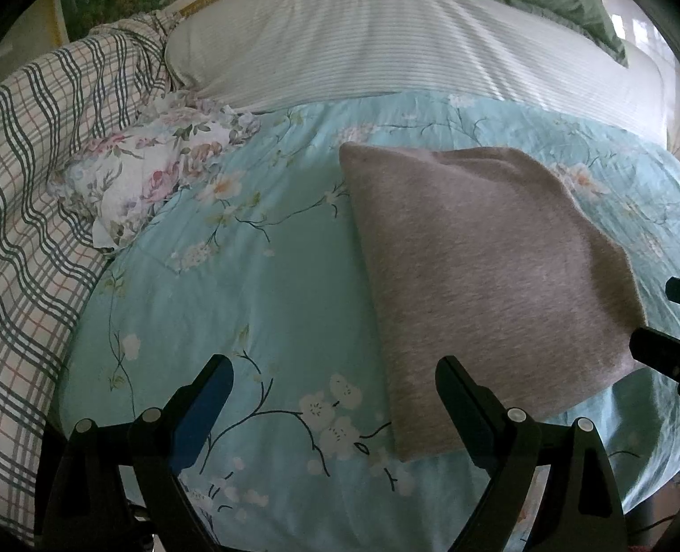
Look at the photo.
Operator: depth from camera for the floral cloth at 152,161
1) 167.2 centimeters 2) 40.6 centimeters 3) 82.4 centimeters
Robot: 2) 40.6 centimeters
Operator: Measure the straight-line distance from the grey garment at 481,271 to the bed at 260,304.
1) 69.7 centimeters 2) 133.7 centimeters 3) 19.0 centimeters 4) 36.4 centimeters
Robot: 3) 19.0 centimeters
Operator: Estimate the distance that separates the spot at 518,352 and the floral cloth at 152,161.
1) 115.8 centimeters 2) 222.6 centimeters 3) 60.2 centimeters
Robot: 3) 60.2 centimeters
